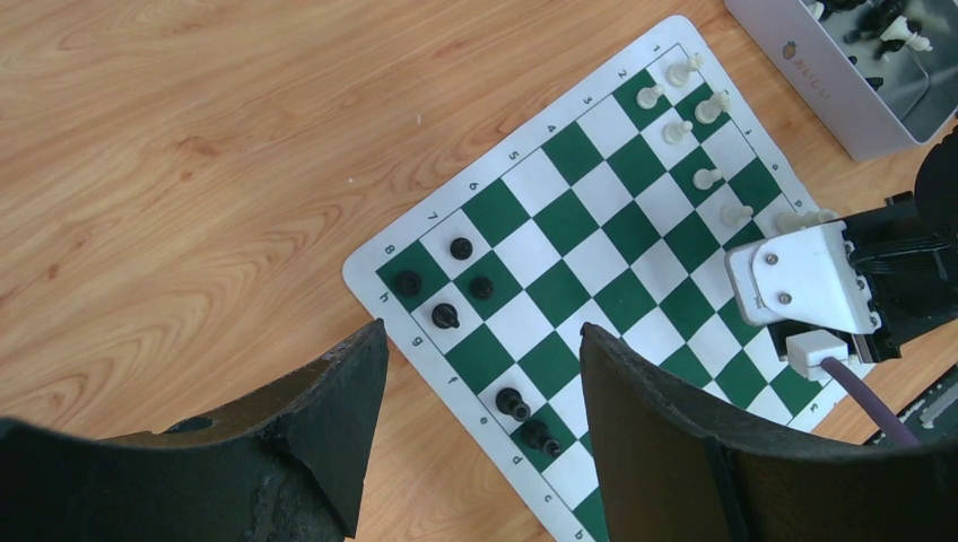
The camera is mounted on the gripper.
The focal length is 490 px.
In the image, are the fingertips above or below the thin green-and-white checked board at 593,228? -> below
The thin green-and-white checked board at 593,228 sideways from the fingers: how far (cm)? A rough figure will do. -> right: 8cm
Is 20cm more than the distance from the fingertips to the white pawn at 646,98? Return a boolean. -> false
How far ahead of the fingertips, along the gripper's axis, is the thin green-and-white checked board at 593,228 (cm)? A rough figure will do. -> 18cm
